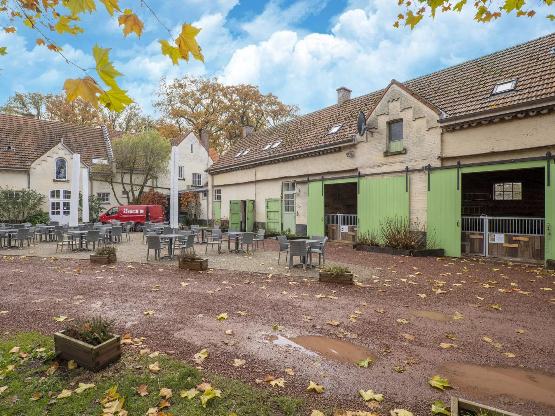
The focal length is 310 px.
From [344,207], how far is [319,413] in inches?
653

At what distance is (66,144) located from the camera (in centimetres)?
2624

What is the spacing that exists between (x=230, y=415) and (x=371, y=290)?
4894mm

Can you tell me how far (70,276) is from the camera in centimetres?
774

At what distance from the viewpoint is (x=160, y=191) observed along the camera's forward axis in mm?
30023

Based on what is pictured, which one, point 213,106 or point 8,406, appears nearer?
point 8,406

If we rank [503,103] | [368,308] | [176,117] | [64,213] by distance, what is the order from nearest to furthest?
[368,308]
[503,103]
[64,213]
[176,117]

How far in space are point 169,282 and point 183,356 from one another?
391 cm

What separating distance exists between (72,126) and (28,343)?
30.0 m

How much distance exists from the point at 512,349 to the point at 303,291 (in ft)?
11.6

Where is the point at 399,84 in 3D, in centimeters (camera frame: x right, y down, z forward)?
(496, -506, 1303)

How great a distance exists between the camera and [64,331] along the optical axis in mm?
3632

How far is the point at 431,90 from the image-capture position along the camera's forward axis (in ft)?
45.3

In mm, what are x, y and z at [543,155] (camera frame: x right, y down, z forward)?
(8005, -1593, 9825)

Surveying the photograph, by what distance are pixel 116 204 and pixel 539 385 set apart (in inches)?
1143

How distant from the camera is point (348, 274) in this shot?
7.27 m

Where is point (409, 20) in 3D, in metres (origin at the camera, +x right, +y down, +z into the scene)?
(1.86, -2.65, 4.52)

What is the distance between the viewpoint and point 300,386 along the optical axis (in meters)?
3.08

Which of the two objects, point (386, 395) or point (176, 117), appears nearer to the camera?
point (386, 395)

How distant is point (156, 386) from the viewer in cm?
297

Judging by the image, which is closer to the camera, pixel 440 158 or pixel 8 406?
pixel 8 406

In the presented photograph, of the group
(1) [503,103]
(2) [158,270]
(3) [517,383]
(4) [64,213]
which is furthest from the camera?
(4) [64,213]

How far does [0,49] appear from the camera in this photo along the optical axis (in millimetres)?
4188
